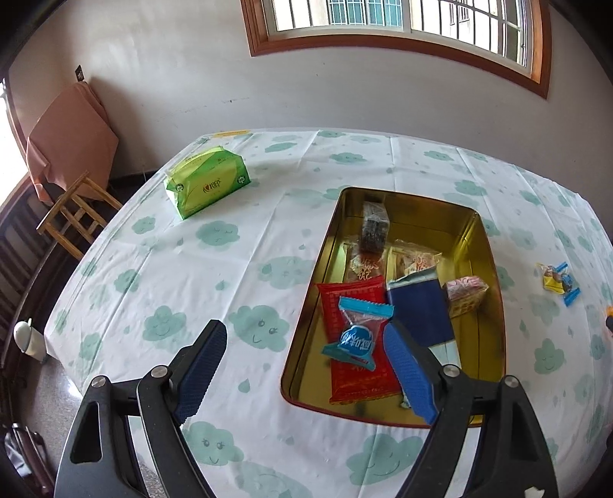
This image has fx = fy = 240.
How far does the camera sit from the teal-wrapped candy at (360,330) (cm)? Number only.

16.0

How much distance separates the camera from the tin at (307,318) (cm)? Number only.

18.8

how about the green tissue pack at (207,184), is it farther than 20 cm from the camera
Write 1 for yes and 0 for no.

1

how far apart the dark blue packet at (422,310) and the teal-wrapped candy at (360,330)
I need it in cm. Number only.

6.2

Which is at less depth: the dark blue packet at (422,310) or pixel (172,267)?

dark blue packet at (422,310)

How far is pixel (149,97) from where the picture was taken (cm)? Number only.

109.8

